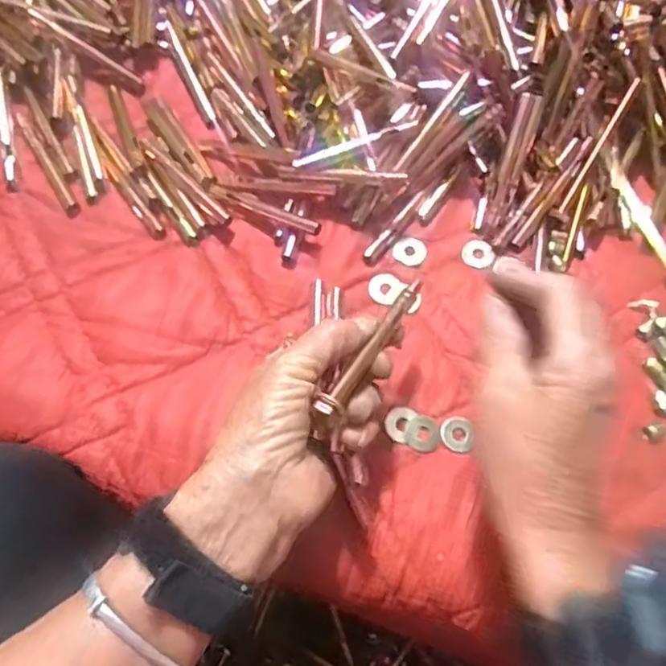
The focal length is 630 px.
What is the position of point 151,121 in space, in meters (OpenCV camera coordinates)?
(-0.136, -0.159, 0.476)

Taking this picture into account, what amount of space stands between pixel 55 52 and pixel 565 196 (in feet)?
1.259

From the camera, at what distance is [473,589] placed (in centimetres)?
35.4

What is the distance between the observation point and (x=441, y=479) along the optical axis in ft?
1.242

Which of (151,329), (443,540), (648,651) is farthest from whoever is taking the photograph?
(151,329)

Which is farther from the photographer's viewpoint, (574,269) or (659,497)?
(574,269)

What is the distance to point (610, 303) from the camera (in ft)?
1.407

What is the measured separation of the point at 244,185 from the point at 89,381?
6.81 inches

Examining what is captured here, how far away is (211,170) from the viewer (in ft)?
1.496

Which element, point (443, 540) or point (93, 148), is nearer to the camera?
point (443, 540)

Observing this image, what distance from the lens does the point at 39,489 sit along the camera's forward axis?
0.355m

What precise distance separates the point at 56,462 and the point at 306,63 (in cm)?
31.7

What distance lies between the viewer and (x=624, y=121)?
0.447 meters

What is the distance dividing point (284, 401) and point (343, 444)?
4.4cm

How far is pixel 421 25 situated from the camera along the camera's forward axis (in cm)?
44.0

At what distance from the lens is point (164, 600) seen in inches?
10.65

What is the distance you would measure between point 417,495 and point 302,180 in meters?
0.219

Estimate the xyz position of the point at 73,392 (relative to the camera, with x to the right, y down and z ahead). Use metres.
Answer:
(-0.161, 0.037, 0.393)

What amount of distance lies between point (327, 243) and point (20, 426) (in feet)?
0.742

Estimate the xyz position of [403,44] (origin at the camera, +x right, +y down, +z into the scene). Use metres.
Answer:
(0.048, -0.197, 0.435)

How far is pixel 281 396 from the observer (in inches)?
11.93

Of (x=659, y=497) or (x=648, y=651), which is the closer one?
(x=648, y=651)

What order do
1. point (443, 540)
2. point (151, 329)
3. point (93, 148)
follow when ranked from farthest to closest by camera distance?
point (93, 148)
point (151, 329)
point (443, 540)
